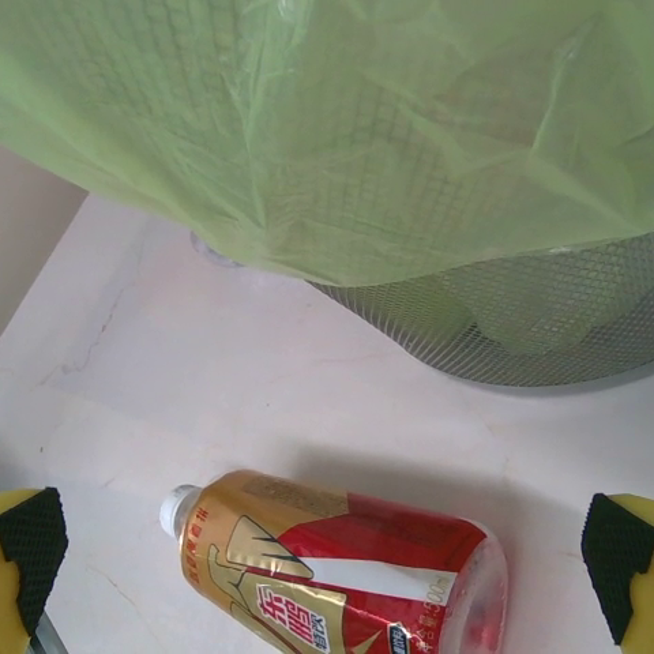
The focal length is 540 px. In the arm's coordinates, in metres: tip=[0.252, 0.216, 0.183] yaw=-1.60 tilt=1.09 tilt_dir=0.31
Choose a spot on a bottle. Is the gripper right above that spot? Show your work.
Bottle: pixel (326, 571)
Spot straight below the gripper: (547, 586)
Offset right in the picture: about -0.064 m
Offset up in the picture: about 0.003 m
Picture right, in the arm's axes = (cos(yaw), sin(yaw)) = (cos(-1.60), sin(-1.60)) = (-0.029, -1.000)
Picture up, in the arm's axes = (-sin(yaw), cos(yaw)) = (1.000, -0.029)
Move = offset right * picture right + offset up * picture up = -0.064 * (-0.029, -1.000) + 0.003 * (1.000, -0.029) = (0.005, 0.064) m
Goal = tip + move = (0.252, 0.216) + (0.005, 0.064) = (0.257, 0.280) m
Distance to move = sqrt(0.005^2 + 0.064^2) = 0.064 m
Lined up (within 0.02 m)? 0.064 >= 0.02, so no
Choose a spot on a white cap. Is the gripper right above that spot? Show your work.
White cap: pixel (172, 503)
Spot straight below the gripper: (547, 586)
Offset right in the picture: about -0.178 m
Offset up in the picture: about 0.045 m
Picture right, in the arm's axes = (cos(yaw), sin(yaw)) = (cos(-1.60), sin(-1.60)) = (-0.029, -1.000)
Picture up, in the arm's axes = (-sin(yaw), cos(yaw)) = (1.000, -0.029)
Move = offset right * picture right + offset up * picture up = -0.178 * (-0.029, -1.000) + 0.045 * (1.000, -0.029) = (0.050, 0.177) m
Goal = tip + move = (0.252, 0.216) + (0.050, 0.177) = (0.302, 0.393) m
Distance to move = sqrt(0.050^2 + 0.177^2) = 0.184 m
Lined up (within 0.02 m)? 0.184 >= 0.02, so no
